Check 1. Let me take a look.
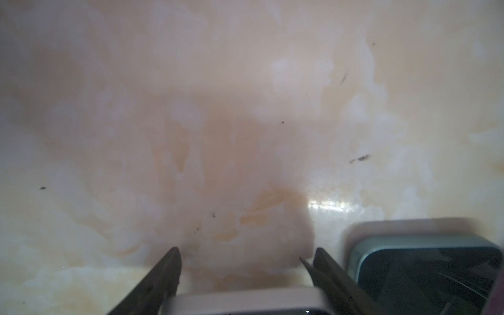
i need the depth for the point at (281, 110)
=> Roughly 8.1 cm
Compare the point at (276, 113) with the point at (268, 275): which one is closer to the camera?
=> The point at (276, 113)
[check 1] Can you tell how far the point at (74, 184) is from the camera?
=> Roughly 9.1 cm
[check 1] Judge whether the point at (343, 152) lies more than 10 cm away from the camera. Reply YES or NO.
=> NO
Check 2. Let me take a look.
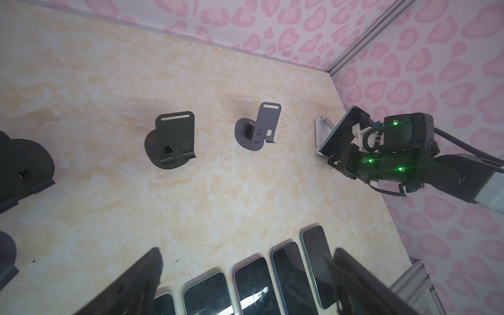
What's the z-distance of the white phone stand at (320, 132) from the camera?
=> Roughly 56.3 cm
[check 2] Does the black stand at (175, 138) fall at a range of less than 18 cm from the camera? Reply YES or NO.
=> NO
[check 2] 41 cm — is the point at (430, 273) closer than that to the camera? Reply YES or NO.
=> NO
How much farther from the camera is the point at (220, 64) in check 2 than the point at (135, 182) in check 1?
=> 39.1 cm
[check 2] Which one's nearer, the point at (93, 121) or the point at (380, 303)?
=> The point at (380, 303)
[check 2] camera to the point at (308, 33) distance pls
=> Roughly 58.4 cm
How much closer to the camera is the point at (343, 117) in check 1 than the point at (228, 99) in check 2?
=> 37.1 cm
